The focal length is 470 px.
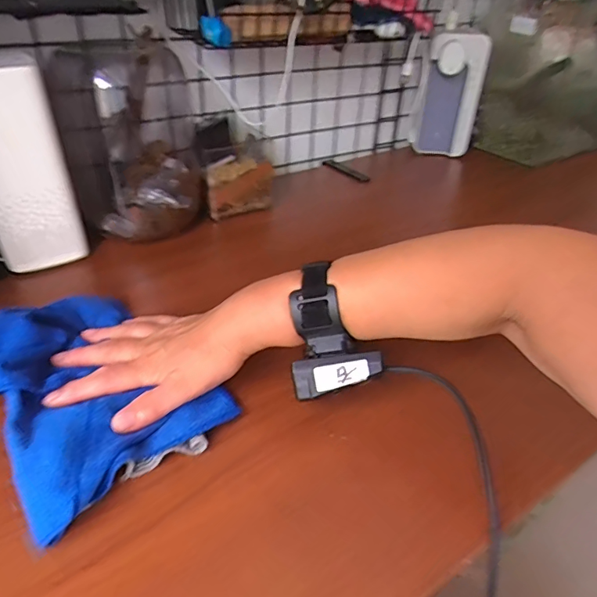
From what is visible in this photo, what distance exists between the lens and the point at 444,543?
29.2 cm

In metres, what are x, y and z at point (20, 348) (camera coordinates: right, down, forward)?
(-0.215, 0.039, 0.365)

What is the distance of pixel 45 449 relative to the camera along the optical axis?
0.321m

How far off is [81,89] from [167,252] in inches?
8.95

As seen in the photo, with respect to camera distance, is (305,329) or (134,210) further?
(134,210)

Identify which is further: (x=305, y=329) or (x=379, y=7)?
(x=379, y=7)

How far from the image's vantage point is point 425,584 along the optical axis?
271 millimetres

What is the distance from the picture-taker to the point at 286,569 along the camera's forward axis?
0.275 m

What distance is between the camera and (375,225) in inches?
31.64

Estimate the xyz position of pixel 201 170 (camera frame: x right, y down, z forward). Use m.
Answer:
(-0.124, -0.163, 0.604)

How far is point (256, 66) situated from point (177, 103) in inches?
5.22

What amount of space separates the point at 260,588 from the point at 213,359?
15.6 cm

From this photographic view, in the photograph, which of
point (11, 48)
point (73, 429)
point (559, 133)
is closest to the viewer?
point (73, 429)

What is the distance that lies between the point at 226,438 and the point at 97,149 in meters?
0.358

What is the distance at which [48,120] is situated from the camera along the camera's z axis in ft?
1.522

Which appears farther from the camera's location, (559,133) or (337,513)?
(559,133)

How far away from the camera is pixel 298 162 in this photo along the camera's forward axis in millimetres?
812

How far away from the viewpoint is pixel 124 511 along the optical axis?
303 mm

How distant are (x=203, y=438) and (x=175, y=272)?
31.7 cm

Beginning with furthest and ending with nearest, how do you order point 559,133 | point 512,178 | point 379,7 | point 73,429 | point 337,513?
1. point 512,178
2. point 559,133
3. point 379,7
4. point 73,429
5. point 337,513

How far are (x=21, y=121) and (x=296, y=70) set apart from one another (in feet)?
1.431

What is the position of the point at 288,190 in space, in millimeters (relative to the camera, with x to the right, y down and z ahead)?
(-19, -200, 870)

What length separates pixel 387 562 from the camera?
0.918 feet
